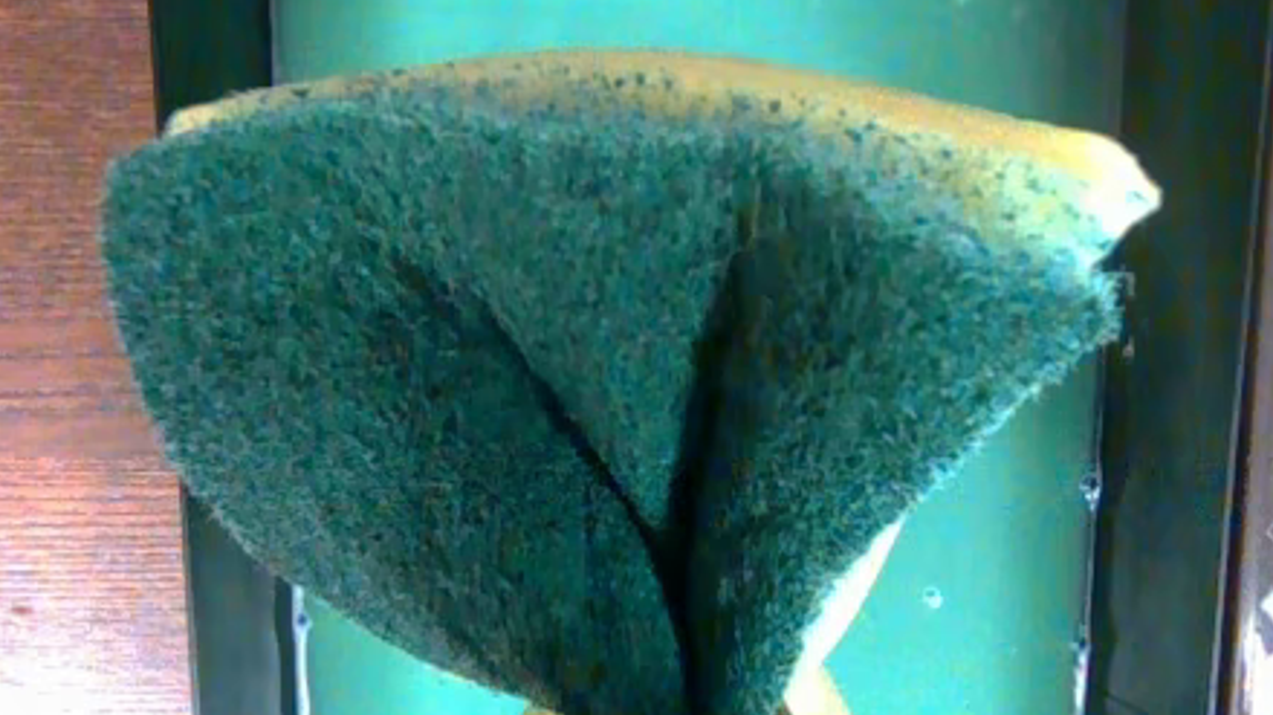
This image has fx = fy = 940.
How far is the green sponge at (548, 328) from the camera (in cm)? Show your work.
Real span ~ 5.2 cm
Edge pixels: (328, 599), (762, 68)
Span in pixels = sqrt((762 - 328)**2 + (599 - 68)**2) = 686 px
Depth = focal length * real span / span in pixels = 940 * 5.2 / 686 = 7.1 cm
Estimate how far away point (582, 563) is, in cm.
7.0
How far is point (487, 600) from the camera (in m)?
0.07
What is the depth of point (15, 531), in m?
0.20
